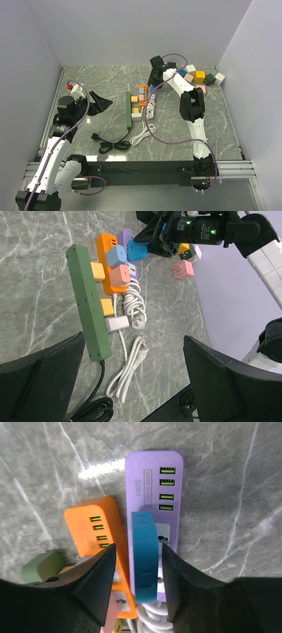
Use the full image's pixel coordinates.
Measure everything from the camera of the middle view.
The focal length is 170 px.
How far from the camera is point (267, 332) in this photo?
15.46 inches

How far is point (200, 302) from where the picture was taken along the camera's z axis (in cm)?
84.6

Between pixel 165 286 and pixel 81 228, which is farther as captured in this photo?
pixel 165 286

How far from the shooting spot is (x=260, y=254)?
314mm

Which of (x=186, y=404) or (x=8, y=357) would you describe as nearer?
(x=8, y=357)

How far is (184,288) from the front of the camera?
762 mm

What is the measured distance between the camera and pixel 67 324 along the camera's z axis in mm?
354

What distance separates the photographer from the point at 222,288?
79.7 centimetres

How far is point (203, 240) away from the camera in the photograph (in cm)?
36.1

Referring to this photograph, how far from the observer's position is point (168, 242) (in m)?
0.40

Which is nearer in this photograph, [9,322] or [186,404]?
[9,322]

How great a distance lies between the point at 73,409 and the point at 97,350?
0.389 feet

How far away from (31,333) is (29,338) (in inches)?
0.41

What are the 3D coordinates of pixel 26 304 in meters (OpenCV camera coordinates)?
(-0.205, -0.023, 0.308)

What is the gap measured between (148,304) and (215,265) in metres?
0.47

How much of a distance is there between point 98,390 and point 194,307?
57.7cm

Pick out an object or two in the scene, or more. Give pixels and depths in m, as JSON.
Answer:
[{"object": "pink plug", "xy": [119, 276], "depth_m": 0.395}, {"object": "teal plug", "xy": [137, 250], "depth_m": 0.463}, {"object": "light-blue plug", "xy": [116, 255], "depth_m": 0.398}, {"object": "white plug", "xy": [116, 323], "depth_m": 0.375}, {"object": "green strip", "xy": [88, 303], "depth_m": 0.347}, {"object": "orange strip", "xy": [105, 264], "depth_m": 0.428}]

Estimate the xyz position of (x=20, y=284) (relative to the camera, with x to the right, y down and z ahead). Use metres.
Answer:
(-0.216, -0.060, 0.308)
